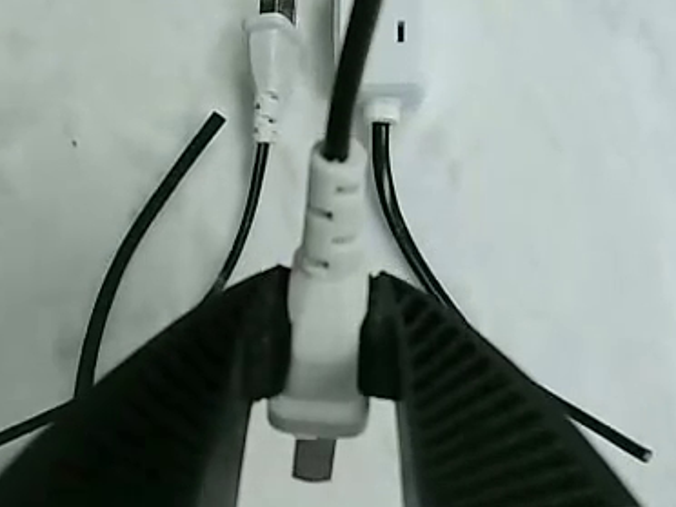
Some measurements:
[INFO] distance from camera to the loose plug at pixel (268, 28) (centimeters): 24.4
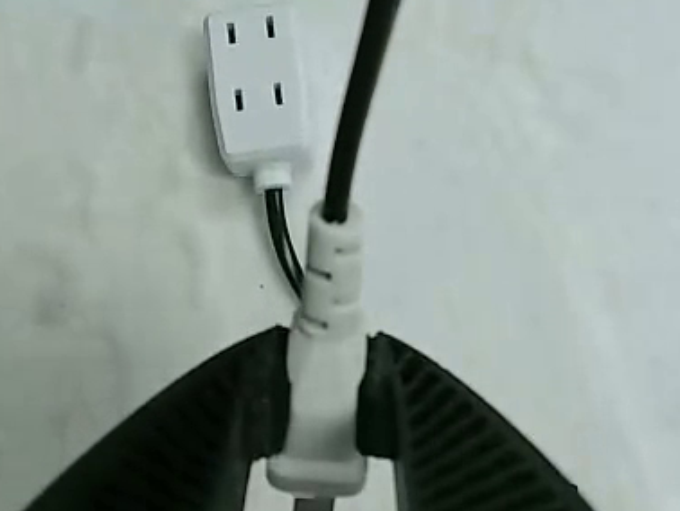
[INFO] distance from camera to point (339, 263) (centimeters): 12.4
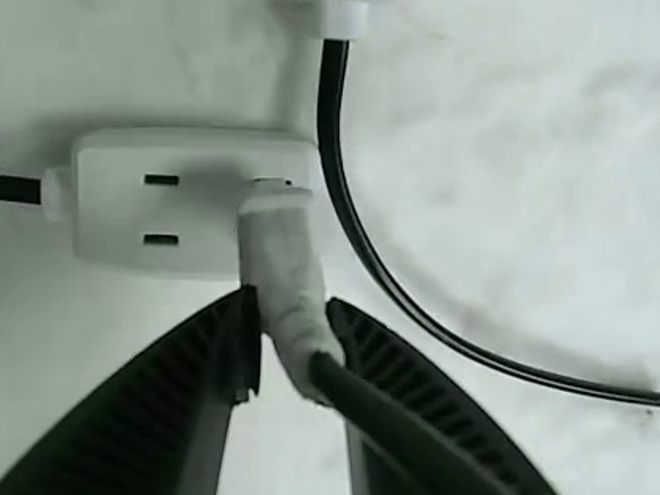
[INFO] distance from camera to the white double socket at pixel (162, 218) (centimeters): 15.0
